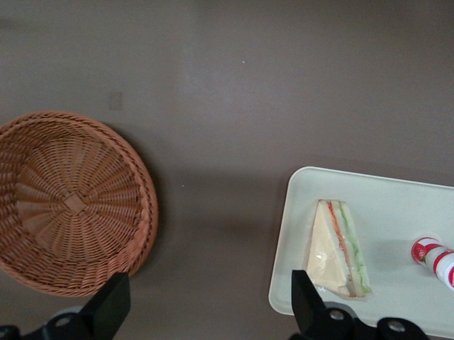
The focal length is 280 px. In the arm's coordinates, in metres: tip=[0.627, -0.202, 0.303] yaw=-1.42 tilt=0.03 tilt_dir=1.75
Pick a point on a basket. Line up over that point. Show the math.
Basket: pixel (79, 202)
Where the gripper would land: (226, 175)
Error right in the image ≈ -0.244 m
Error up in the image ≈ -0.041 m
Image right, in the arm's axes = (cos(yaw), sin(yaw)) = (cos(-1.42), sin(-1.42)) = (0.150, -0.989)
Image up, in the arm's axes = (-sin(yaw), cos(yaw)) = (0.989, 0.150)
Move = error right * image right + error up * image up = -0.244 * (0.150, -0.989) + (-0.041) * (0.989, 0.150) = (-0.077, 0.235) m
New position = tip + move = (0.627, -0.202) + (-0.077, 0.235) = (0.550, 0.033) m
Distance to move = sqrt((-0.077)^2 + 0.235^2) = 0.247 m
Already lined up (within 0.02 m)? 0.247 >= 0.02, so no
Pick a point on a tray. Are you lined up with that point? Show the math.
Tray: pixel (394, 212)
Where the gripper would land: (226, 175)
Error right in the image ≈ 0.283 m
Error up in the image ≈ -0.062 m
Image right, in the arm's axes = (cos(yaw), sin(yaw)) = (cos(-1.42), sin(-1.42)) = (0.150, -0.989)
Image up, in the arm's axes = (-sin(yaw), cos(yaw)) = (0.989, 0.150)
Move = error right * image right + error up * image up = 0.283 * (0.150, -0.989) + (-0.062) * (0.989, 0.150) = (-0.019, -0.289) m
New position = tip + move = (0.627, -0.202) + (-0.019, -0.289) = (0.608, -0.491) m
Distance to move = sqrt((-0.019)^2 + (-0.289)^2) = 0.290 m
Lined up (within 0.02 m)? 0.290 >= 0.02, so no
